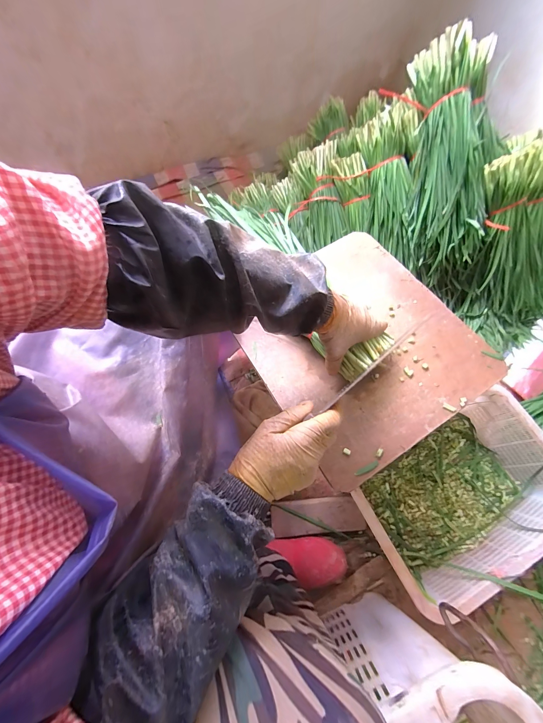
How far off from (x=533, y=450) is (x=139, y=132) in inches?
64.50

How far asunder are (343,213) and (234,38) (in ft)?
2.876

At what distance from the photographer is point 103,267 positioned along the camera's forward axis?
193mm

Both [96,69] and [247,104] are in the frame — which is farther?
[247,104]

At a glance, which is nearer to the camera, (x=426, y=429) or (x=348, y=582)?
(x=426, y=429)

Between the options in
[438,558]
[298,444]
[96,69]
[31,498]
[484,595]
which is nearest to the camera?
[31,498]

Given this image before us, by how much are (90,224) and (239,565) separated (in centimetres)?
29.8

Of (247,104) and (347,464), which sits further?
(247,104)

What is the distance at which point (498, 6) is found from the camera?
96.0 cm

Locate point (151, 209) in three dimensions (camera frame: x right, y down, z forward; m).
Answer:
(-0.095, -0.121, 0.224)

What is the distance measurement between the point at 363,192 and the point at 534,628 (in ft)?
3.672

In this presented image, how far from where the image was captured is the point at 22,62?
33.71 inches

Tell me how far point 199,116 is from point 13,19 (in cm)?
54.8

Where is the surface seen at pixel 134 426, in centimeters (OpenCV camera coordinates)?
(-17.8, 8.5, 36.7)

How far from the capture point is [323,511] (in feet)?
2.144

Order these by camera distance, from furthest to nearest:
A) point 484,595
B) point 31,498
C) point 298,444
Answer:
point 484,595 → point 298,444 → point 31,498

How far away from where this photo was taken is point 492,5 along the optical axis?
964 mm

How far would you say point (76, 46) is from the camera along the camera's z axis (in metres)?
0.869

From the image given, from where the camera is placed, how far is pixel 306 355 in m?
0.505

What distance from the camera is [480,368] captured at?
1.596 feet

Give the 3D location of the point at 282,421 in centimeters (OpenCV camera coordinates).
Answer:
(1.2, 6.7, 31.3)

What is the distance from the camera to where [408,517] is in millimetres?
639

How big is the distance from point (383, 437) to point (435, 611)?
0.335m
